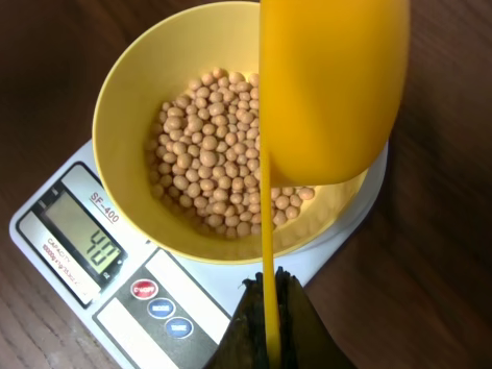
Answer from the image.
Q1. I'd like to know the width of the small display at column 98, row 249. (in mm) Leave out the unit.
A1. 17

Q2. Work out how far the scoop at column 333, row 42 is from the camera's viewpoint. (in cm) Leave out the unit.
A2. 8.3

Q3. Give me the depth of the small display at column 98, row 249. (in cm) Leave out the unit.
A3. 19.4

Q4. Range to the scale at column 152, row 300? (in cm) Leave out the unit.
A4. 18.7

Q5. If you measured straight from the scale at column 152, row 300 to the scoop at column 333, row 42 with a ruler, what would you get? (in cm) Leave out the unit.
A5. 16.4

